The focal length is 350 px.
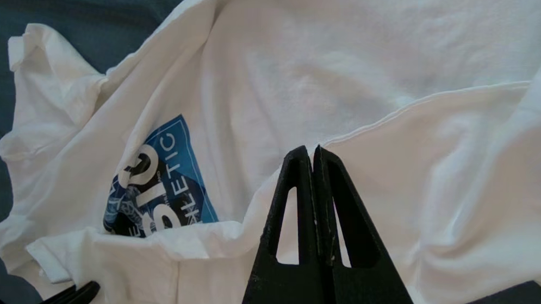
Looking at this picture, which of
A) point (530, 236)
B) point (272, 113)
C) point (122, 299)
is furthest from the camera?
point (122, 299)

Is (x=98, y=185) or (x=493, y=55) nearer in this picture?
(x=493, y=55)

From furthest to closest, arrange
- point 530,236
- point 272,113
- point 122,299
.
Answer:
point 122,299 > point 272,113 > point 530,236

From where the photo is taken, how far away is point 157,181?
325mm

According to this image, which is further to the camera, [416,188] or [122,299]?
[122,299]

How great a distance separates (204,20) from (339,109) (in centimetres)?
12.2

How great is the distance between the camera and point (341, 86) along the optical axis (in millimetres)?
230

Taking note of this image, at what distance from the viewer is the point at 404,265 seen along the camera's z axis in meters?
0.215

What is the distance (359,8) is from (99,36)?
0.269 m

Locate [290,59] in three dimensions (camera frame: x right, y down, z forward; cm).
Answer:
(1.4, -6.3, 24.3)

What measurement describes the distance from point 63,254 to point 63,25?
24.3 centimetres

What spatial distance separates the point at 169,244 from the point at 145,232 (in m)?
0.052

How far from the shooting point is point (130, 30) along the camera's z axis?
341 mm

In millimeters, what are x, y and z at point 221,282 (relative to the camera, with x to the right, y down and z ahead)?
(-42, 113, 297)

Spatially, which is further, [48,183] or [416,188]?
[48,183]

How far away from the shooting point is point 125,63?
294mm

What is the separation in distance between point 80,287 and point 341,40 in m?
0.329

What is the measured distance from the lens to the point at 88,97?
1.065 feet

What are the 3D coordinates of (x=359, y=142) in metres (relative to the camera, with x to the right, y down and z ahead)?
(0.055, -0.006, 0.215)

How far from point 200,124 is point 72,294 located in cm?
20.7

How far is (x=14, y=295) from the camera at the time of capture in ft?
1.572

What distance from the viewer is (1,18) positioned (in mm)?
440

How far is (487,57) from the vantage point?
19.2 centimetres
